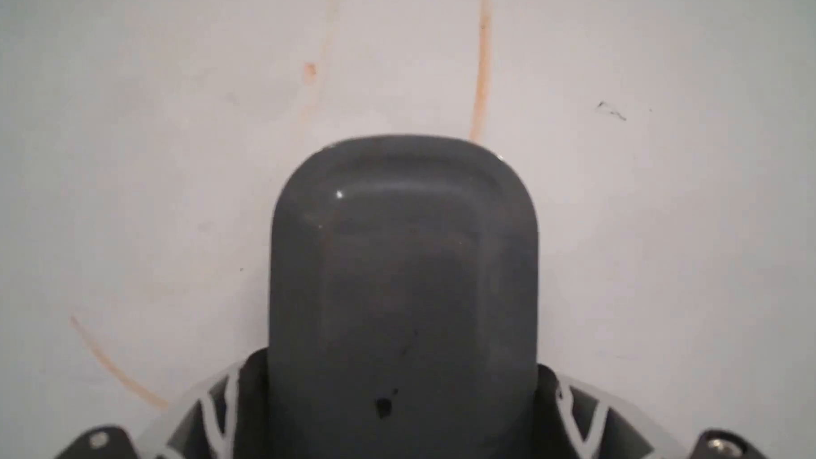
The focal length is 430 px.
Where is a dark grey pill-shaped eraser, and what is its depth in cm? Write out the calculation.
Position in the image: (405, 239)
Edges: (269, 392), (533, 395)
Apparent size = √((533 − 269)² + (395 − 392)²) = 264 px
True size ≈ 5.8 cm
Depth = focal length × true size / apparent size = 430 × 5.8 / 264 = 9.4 cm
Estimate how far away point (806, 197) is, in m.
0.12
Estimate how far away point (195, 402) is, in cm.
8.1
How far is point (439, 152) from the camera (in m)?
0.09
